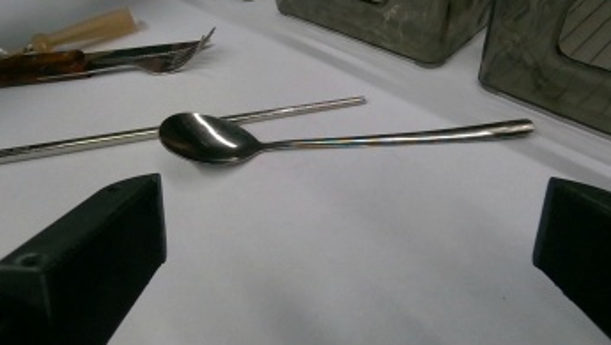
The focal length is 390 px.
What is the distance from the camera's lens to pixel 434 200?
0.16 metres

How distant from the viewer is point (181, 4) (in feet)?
1.14

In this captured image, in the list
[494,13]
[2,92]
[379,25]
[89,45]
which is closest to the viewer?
[494,13]

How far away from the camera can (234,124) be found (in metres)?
0.20

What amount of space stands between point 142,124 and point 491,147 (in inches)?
7.73

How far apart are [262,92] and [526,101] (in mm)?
146

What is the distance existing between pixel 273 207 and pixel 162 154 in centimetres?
8.0

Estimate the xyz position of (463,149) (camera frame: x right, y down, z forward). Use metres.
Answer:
(0.074, -0.011, 0.179)

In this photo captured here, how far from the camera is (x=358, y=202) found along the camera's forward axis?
0.558ft

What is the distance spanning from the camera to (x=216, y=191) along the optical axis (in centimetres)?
18.9

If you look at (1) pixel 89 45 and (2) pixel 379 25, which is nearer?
(2) pixel 379 25

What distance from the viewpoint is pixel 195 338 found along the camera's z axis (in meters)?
0.14

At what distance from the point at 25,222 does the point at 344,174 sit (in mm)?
165

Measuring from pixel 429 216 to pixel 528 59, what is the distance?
0.303 ft

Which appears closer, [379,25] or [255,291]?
[255,291]

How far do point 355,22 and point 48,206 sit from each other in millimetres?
207

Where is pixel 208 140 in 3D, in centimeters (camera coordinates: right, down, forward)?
(-4.9, -1.6, 19.6)

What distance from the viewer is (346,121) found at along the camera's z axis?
205 mm

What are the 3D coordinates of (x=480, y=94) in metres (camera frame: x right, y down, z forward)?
(0.093, -0.041, 0.200)

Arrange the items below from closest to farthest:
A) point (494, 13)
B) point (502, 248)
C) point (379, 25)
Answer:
point (502, 248) < point (494, 13) < point (379, 25)

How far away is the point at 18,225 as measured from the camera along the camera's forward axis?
0.20 meters

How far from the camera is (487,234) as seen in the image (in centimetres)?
14.9
